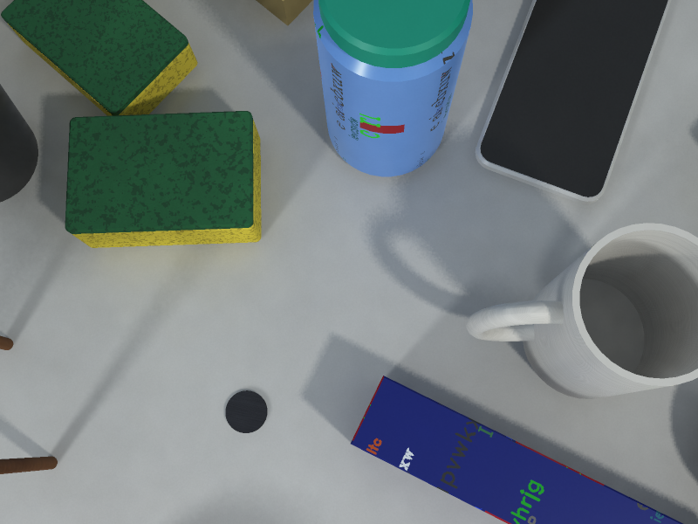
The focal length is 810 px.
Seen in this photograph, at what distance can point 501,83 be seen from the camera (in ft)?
1.52

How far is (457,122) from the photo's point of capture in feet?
1.53

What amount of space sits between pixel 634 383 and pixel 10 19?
0.37 meters

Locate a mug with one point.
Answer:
(617,313)

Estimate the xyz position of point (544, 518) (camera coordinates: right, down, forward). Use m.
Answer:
(0.091, 0.119, 0.379)

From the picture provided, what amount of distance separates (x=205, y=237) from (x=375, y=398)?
128 mm

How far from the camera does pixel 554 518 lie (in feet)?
1.24

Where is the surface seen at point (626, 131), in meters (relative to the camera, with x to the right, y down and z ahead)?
(0.157, -0.074, 0.463)

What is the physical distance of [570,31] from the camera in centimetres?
46.7

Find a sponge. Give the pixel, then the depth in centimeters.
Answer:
[106, 49], 44.5 centimeters

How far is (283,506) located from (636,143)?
10.96 inches

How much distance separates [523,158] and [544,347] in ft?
0.38

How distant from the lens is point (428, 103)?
36.6cm

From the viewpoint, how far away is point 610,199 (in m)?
0.45

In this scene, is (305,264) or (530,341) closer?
(530,341)

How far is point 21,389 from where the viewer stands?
43.9cm

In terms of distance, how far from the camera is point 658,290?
1.308 feet

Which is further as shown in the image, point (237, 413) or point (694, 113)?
point (694, 113)

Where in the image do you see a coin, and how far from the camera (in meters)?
(246, 411), 0.432 meters
